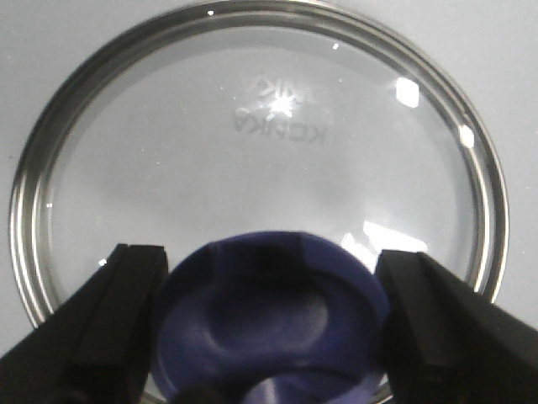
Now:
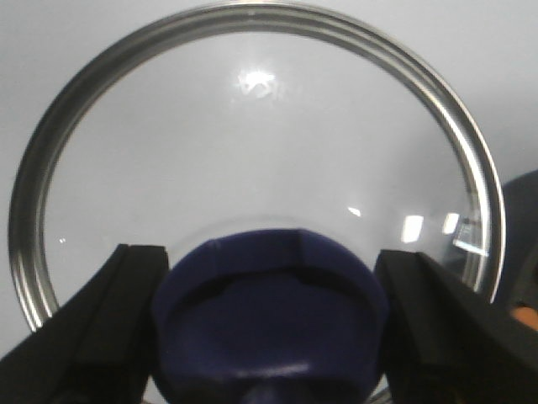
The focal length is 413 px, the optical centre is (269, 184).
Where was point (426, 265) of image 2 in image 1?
on the gripper
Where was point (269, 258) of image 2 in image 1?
moved
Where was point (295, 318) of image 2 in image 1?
moved
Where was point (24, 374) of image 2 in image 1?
on the gripper
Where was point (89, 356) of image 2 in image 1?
on the gripper
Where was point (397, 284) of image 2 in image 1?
on the gripper
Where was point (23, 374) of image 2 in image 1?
on the gripper
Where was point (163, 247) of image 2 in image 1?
on the gripper
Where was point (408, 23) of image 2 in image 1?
out of view
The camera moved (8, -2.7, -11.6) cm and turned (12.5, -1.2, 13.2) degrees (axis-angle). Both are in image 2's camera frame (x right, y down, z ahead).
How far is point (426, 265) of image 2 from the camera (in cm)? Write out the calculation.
Same point in image 1: it moves with the camera, so can't triangulate
Depth by eye ~ 10.3 cm
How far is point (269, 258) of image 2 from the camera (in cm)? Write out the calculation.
Same point in image 1: it moved, so can't triangulate
Depth by eye ~ 9.3 cm
